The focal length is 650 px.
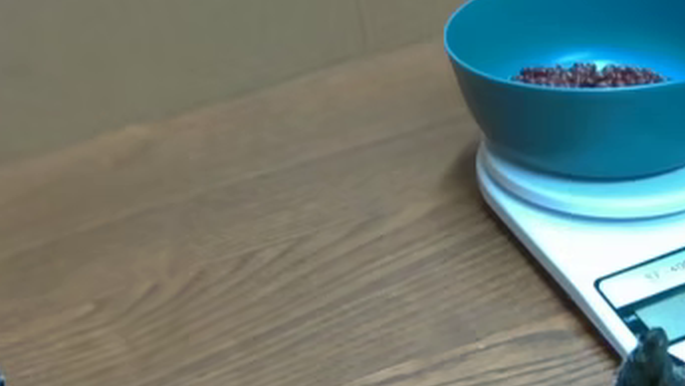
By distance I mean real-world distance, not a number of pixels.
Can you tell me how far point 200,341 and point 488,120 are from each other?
0.626ft

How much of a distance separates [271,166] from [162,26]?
188 millimetres

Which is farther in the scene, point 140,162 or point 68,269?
point 140,162

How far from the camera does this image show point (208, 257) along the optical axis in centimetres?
40.5

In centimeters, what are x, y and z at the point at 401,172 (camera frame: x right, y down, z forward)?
(3.9, -1.5, 43.9)

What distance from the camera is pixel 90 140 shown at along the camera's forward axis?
0.586 m

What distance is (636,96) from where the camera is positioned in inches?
10.95

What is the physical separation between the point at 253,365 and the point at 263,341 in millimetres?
15

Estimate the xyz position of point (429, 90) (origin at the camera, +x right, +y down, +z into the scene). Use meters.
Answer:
(0.070, -0.085, 0.530)

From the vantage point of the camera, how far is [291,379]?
0.315 metres

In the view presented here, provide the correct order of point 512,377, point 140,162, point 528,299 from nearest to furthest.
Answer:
point 512,377 → point 528,299 → point 140,162

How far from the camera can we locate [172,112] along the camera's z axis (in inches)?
23.56

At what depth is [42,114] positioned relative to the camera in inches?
22.79

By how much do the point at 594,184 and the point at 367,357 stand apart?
0.141m

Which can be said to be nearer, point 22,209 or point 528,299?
point 528,299

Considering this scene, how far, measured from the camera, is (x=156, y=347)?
34.9 centimetres

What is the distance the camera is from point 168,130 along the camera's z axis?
57.2 cm

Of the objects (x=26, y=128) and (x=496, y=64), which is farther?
(x=26, y=128)

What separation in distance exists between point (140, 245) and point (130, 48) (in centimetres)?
22.3

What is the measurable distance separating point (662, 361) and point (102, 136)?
57.0cm

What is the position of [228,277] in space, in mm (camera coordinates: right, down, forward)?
(-68, 50, 386)

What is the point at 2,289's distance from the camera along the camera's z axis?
0.420 m

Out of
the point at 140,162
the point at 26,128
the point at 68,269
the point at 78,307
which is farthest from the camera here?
the point at 26,128
